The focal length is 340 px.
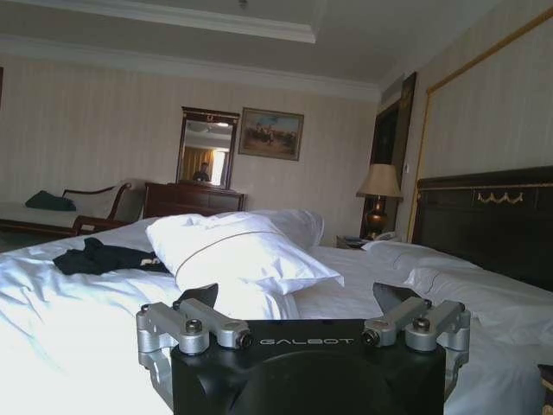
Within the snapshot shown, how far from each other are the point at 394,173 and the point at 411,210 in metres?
0.389

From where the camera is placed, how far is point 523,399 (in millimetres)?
848

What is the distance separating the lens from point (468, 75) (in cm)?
222.2

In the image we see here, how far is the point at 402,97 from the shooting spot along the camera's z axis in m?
3.296

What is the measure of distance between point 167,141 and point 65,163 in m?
1.296

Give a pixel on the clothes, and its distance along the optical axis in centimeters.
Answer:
[104, 258], 102.3 centimeters

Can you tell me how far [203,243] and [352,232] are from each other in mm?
3584

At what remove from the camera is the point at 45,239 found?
151.87 inches

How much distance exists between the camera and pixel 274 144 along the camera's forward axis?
166.17 inches

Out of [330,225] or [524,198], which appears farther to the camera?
[330,225]

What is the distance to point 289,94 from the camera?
4.195m

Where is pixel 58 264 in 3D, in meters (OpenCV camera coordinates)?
(-0.619, 0.148, 0.952)

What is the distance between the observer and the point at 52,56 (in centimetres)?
411.9

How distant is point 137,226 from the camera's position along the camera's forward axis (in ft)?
6.610

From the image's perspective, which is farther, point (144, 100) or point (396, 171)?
point (144, 100)

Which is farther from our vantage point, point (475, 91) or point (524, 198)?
point (475, 91)

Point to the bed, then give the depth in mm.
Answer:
(53, 321), 780 mm

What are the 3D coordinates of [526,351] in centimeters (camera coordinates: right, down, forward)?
(66.3, 37.3, 90.0)

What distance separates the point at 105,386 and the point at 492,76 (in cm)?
235.7
